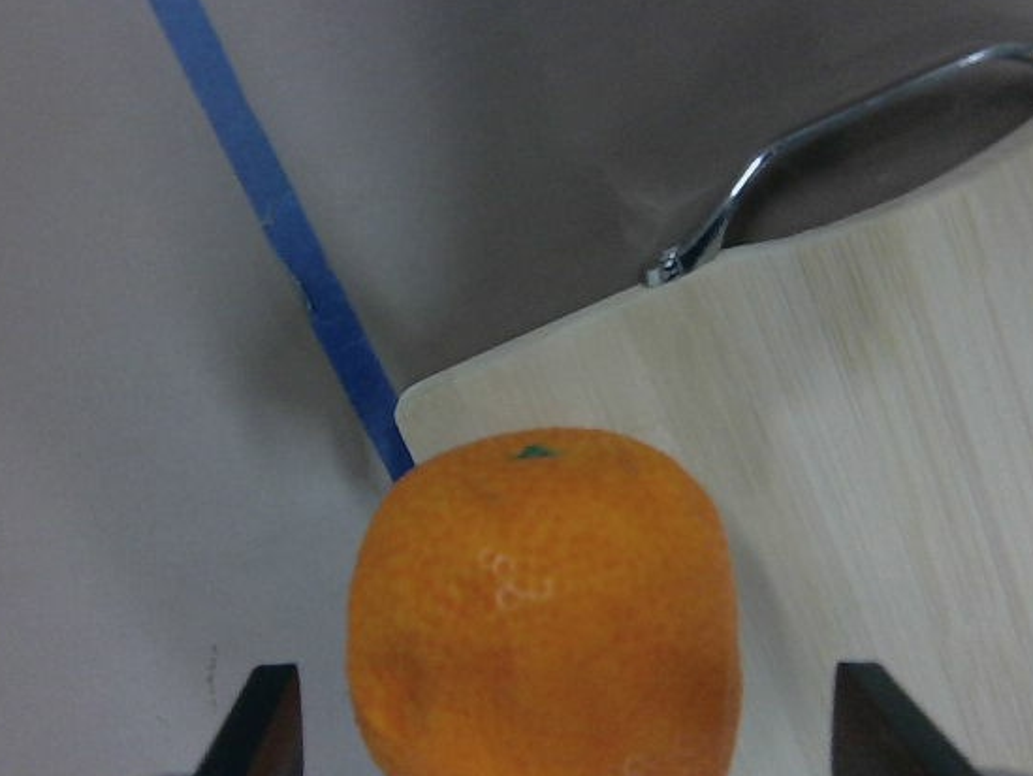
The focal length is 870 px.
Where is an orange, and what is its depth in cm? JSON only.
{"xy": [544, 656], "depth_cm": 12.9}
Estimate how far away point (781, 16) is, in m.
0.189
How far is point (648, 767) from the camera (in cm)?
13.3
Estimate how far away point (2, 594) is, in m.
0.215
